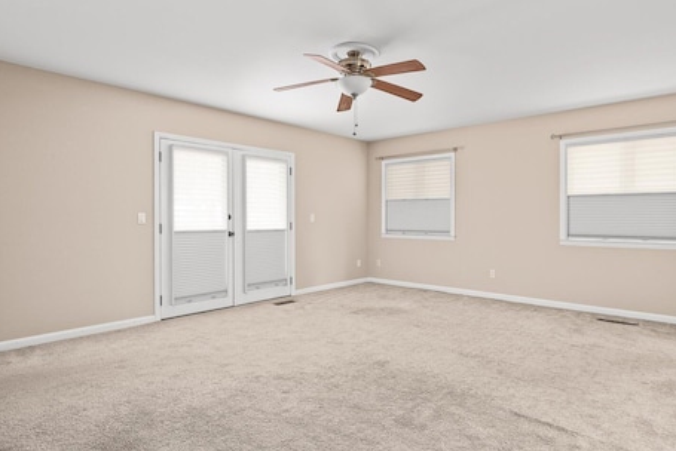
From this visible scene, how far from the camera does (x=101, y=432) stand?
263 cm

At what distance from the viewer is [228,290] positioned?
19.9ft

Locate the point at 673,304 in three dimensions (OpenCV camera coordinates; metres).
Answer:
(3.90, 0.92, 4.69)

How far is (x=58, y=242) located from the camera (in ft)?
15.1

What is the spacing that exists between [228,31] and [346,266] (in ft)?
16.4

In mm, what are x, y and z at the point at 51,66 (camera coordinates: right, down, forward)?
(-2713, -1533, 4300)

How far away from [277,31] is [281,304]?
386 centimetres

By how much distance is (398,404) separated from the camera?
112 inches

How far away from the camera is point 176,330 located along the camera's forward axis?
4.93 m

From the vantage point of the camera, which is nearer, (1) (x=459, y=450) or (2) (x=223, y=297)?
(1) (x=459, y=450)

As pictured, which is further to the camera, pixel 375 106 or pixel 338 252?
pixel 338 252

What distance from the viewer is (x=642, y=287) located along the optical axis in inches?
193

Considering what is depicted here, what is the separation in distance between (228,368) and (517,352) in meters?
2.52

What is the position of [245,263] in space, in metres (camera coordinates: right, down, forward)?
(-1.27, 0.52, 6.24)

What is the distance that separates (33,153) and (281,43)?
2.75m

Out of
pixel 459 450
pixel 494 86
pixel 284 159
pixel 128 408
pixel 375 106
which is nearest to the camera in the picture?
pixel 459 450

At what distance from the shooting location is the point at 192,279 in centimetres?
566

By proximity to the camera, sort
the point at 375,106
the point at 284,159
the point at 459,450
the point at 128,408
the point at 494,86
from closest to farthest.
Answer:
1. the point at 459,450
2. the point at 128,408
3. the point at 494,86
4. the point at 375,106
5. the point at 284,159

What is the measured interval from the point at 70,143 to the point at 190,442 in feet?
11.7

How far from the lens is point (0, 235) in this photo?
427 centimetres

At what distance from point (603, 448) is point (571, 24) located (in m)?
2.83

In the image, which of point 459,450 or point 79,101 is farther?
point 79,101

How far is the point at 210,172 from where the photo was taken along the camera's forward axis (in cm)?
581
